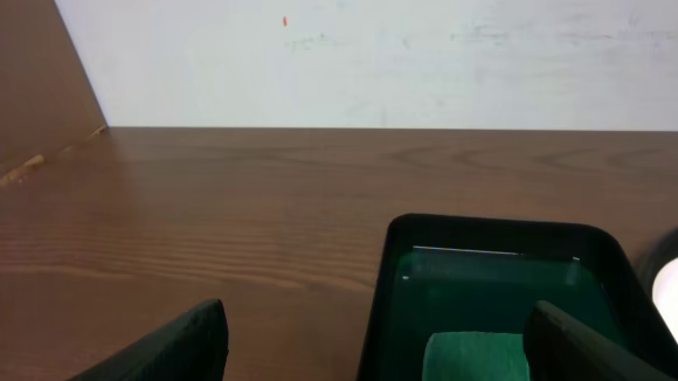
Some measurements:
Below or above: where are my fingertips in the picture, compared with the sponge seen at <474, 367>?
above

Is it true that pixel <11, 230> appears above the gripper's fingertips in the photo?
yes

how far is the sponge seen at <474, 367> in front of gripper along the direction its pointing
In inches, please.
3.3 inches

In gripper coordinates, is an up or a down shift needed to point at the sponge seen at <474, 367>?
down

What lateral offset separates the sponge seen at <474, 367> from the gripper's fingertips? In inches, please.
right 2.3 inches

